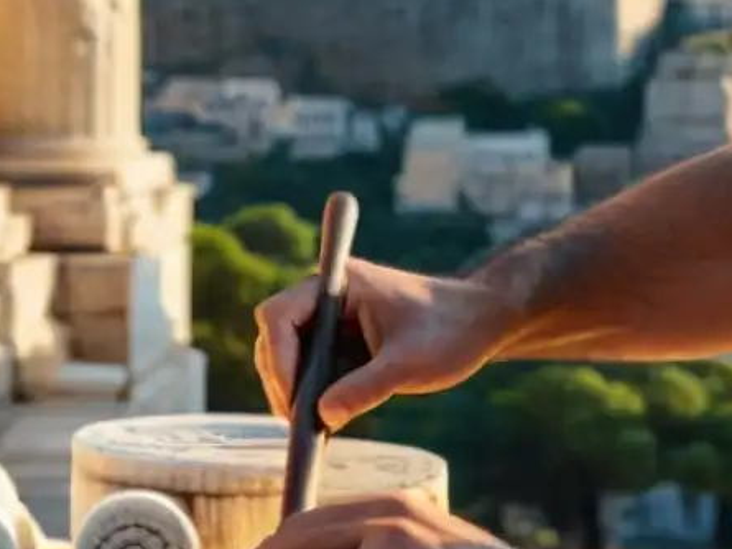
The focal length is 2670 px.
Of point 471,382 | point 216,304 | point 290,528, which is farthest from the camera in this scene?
point 471,382

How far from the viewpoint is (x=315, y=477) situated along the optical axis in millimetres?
2982

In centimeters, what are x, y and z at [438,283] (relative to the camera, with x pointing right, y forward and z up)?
(9, 317, -1)

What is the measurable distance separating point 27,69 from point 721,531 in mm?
42730

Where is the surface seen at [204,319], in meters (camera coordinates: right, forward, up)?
(-1.97, 32.72, -0.55)

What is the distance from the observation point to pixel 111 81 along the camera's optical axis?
1531 cm

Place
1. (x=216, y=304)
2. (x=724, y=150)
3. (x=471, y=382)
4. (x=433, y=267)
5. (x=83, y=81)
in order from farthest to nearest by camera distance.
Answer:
(x=433, y=267), (x=471, y=382), (x=216, y=304), (x=83, y=81), (x=724, y=150)

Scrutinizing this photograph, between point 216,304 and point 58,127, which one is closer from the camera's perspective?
point 58,127

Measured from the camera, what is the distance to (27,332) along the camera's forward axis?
13.9 meters

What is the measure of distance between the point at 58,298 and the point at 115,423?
1080cm

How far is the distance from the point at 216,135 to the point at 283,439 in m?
76.4

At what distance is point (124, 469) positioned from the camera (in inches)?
138

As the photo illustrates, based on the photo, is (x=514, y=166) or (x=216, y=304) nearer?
(x=216, y=304)

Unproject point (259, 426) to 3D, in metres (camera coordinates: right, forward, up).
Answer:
(-0.15, 3.85, -0.22)

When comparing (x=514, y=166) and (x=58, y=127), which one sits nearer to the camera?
(x=58, y=127)

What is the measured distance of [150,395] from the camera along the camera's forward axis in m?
14.5

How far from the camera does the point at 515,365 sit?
57.2m

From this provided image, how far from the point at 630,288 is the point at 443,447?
50.4m

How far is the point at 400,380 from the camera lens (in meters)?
3.06

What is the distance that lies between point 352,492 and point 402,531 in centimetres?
81

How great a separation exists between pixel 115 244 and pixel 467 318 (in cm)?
1170

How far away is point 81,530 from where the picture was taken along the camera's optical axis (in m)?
3.12

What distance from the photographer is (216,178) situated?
78.3 meters
